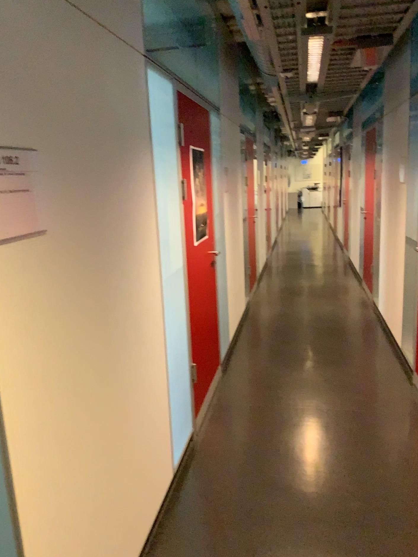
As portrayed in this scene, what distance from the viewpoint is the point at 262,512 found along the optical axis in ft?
7.53

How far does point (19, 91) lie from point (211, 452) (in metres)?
2.29

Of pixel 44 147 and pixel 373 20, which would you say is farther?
pixel 373 20

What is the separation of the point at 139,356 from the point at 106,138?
2.99ft

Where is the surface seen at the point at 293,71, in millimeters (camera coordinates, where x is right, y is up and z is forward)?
(568, 1391, 3146)

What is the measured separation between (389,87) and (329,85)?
2.94ft

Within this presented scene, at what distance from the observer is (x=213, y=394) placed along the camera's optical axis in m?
3.54

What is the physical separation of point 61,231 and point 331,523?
71.9 inches

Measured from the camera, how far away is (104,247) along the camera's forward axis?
1.65m

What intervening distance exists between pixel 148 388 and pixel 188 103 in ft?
6.83

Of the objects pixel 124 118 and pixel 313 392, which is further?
pixel 313 392

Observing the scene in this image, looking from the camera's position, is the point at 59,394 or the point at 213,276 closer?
the point at 59,394

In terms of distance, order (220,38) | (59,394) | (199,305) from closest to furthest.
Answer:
(59,394) → (199,305) → (220,38)

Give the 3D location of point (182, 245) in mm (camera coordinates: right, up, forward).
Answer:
(-162, 199, 2823)

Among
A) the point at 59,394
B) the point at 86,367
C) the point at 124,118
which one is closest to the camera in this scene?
the point at 59,394

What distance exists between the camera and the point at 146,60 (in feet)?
7.02

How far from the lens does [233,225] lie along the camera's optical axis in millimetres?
4654

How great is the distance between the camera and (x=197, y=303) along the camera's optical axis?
129 inches

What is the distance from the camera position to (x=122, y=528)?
74.5 inches

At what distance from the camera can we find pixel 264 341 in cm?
461

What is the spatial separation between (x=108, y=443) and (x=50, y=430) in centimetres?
42

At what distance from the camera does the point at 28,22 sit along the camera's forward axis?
1.20m

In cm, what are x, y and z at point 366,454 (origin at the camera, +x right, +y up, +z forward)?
(92, -102, 274)
